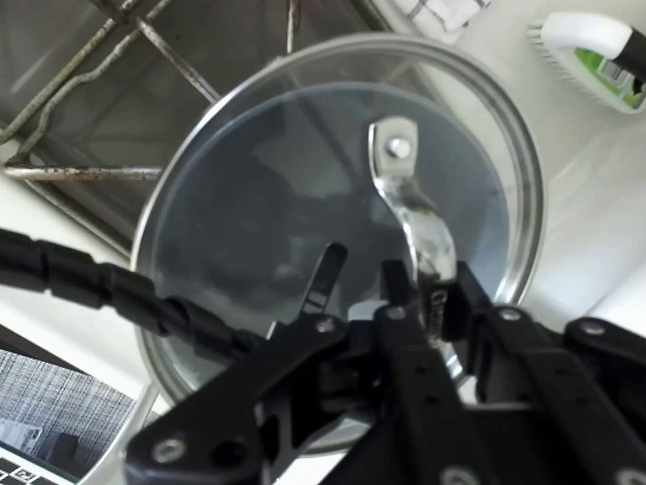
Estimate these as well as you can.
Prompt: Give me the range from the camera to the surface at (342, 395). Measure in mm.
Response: Its depth is about 122 mm.

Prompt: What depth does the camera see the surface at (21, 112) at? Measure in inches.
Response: Around 11 in.

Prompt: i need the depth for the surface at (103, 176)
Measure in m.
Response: Roughly 0.26 m.

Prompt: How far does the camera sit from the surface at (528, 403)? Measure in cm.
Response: I'd estimate 10 cm.

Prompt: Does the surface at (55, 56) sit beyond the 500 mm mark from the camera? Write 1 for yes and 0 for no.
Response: 0

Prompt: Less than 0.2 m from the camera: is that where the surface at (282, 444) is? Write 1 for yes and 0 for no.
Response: 1

